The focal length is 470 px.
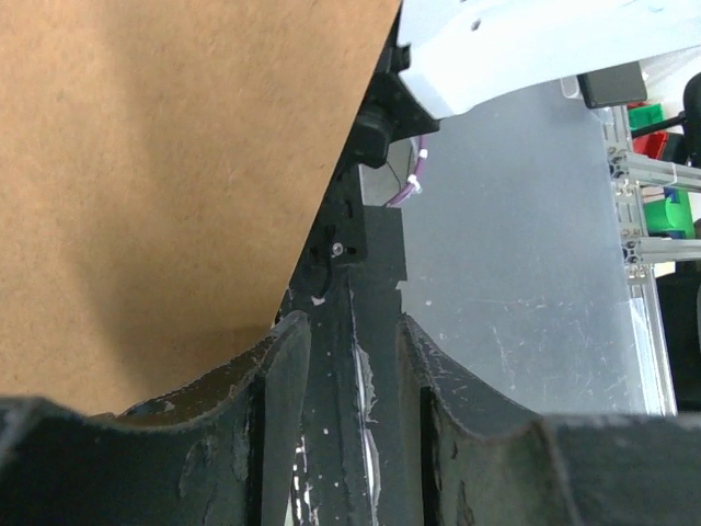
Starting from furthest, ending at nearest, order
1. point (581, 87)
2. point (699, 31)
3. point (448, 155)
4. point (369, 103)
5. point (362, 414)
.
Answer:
1. point (581, 87)
2. point (448, 155)
3. point (362, 414)
4. point (369, 103)
5. point (699, 31)

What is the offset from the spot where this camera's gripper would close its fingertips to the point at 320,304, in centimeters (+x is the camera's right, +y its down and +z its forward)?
(-2.4, 1.4, 22.9)

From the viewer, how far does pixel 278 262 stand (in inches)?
4.86

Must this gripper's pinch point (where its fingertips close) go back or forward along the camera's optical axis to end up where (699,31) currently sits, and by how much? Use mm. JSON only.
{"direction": "forward", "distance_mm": 44}

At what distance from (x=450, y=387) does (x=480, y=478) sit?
0.123 ft

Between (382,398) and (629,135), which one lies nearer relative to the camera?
(382,398)

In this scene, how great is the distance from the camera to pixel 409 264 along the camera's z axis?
1.414ft

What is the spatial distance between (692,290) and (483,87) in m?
0.844

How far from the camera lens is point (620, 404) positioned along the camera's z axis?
1.897 ft

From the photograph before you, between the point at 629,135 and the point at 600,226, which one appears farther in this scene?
the point at 629,135

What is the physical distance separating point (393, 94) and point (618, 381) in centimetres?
51.2

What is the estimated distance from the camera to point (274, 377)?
0.323ft

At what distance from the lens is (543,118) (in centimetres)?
57.8

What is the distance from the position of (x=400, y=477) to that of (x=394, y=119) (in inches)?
11.21

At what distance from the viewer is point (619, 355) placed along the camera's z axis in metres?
0.592

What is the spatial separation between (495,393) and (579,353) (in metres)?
0.534

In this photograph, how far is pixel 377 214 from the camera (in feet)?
1.373

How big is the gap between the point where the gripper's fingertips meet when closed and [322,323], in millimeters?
230

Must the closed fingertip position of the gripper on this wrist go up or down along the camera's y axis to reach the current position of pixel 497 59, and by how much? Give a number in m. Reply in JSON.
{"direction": "up", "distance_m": 0.119}

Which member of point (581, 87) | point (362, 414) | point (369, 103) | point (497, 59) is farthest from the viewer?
point (581, 87)

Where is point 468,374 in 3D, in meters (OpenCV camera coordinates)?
(0.024, 0.022, 0.093)

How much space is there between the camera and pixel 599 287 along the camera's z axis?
0.591 m

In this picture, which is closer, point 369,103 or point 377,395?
point 369,103

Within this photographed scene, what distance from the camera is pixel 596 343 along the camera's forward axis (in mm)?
569

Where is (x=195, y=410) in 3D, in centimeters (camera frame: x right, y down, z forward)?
(-2.4, 2.3, 7.4)

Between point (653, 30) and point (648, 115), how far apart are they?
2.016 metres

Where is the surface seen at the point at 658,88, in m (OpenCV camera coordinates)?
(1.189, -0.674, 1.760)
